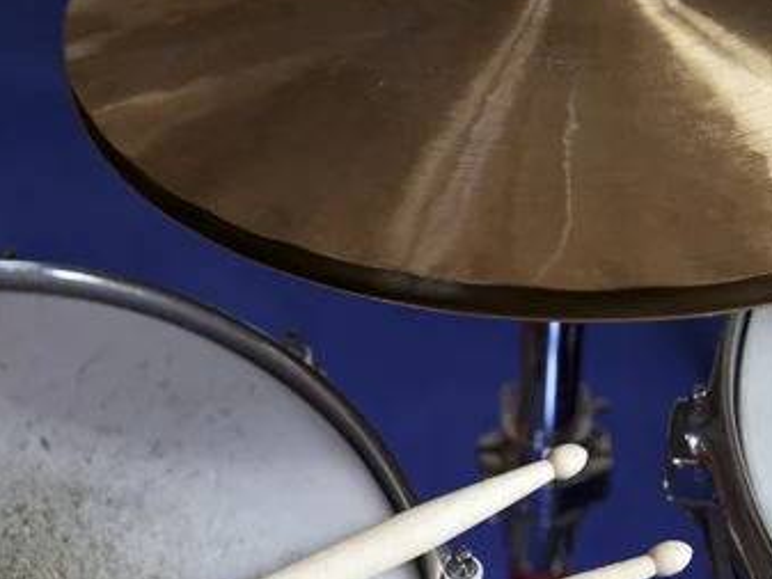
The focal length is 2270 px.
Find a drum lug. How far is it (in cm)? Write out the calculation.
Location: (690, 451)
Edges: (688, 506), (695, 387)
Size in the image = √((695 - 688)² + (506 - 387)²) = 119 px
Actual size ≈ 4.7 cm
Depth = focal length × actual size / size in the image = 2270 × 4.7 / 119 = 89.7 cm
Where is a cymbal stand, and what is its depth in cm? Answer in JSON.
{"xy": [553, 509], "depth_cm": 104.0}
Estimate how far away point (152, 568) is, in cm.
85.5
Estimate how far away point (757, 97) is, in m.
0.82
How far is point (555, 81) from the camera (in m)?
0.84
